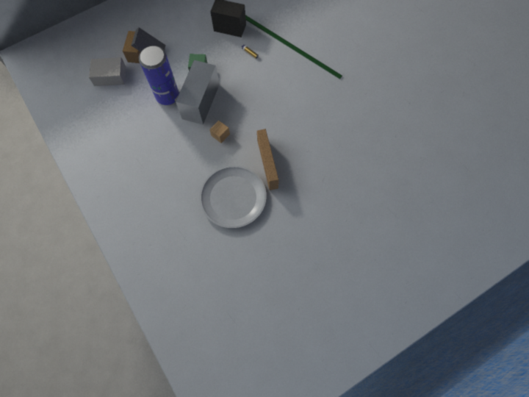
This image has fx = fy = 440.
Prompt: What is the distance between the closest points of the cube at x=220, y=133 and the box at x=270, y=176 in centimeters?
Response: 6.0

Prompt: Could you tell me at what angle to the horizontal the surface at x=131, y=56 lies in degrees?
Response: 90

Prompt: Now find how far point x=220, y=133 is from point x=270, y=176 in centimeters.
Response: 14.7

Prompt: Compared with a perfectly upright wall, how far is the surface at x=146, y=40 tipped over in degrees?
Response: 44

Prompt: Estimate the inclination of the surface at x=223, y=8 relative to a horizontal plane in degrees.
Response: 0

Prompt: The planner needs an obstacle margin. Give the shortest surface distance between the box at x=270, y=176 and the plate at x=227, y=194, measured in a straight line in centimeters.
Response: 0.7

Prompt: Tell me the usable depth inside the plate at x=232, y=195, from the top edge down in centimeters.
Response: 0.9

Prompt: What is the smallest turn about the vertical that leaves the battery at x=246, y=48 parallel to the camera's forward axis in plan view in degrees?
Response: 46

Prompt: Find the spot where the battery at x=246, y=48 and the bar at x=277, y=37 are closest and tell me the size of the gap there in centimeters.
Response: 6.0

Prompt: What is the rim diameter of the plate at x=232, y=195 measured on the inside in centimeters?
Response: 12.5

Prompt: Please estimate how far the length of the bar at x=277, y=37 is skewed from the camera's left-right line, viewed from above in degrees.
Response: 39

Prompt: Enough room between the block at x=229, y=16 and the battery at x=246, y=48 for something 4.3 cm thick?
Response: Nope

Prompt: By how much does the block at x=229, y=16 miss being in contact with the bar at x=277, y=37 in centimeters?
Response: 0.9

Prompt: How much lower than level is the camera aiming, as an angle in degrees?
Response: 69

